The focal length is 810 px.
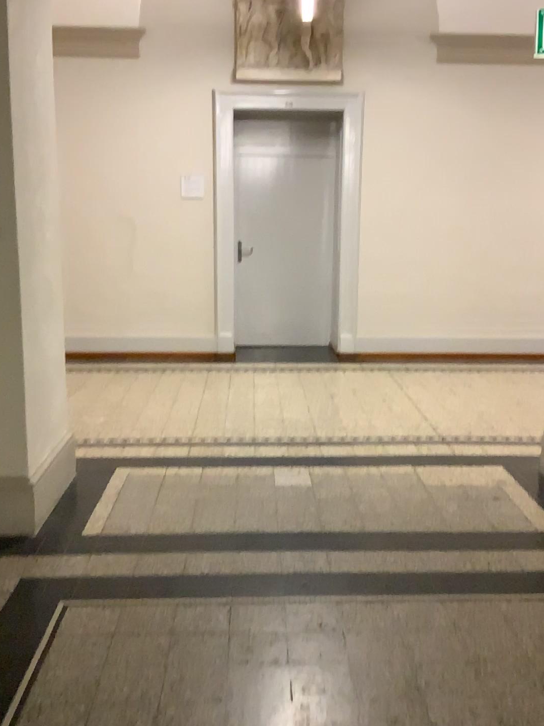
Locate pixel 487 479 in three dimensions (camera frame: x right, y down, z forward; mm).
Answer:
(1149, 621, 4312)

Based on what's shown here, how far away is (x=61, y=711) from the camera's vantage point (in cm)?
242

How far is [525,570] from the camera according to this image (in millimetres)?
3291

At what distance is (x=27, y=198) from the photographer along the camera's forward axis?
3519mm

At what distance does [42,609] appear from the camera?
9.88ft

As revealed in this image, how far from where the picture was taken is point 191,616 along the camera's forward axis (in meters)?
2.96

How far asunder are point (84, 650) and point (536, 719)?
1445 mm

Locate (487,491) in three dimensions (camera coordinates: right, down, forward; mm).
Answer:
(1104, 655, 4146)

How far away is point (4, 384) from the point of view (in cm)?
362

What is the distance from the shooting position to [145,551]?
3463 mm

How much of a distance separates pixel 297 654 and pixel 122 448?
7.75 ft

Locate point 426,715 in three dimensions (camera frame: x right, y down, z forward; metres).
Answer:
(0.45, 1.03, 2.40)

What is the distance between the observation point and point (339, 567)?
10.9 feet

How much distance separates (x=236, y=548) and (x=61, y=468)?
52.0 inches

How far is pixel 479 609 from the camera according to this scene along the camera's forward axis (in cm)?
300
